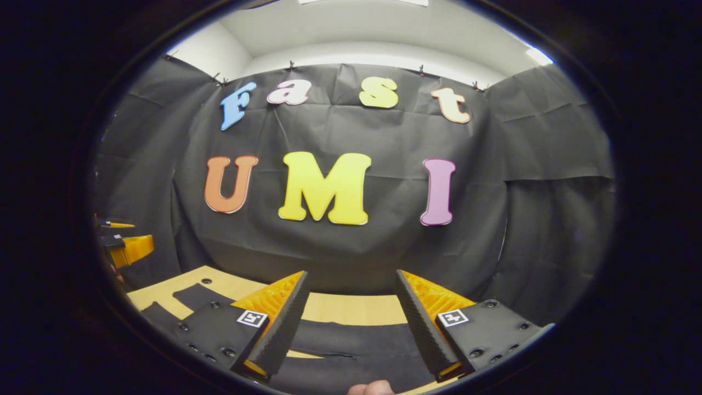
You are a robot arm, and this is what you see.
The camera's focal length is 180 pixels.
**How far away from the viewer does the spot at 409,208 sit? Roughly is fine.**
Looks like 65cm.

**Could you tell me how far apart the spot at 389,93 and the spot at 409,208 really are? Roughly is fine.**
Just about 67cm.

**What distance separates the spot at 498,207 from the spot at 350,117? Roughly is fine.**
It comes to 87cm.

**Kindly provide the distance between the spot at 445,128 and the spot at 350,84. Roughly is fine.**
It's about 54cm.

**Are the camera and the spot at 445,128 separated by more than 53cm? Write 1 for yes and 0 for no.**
1

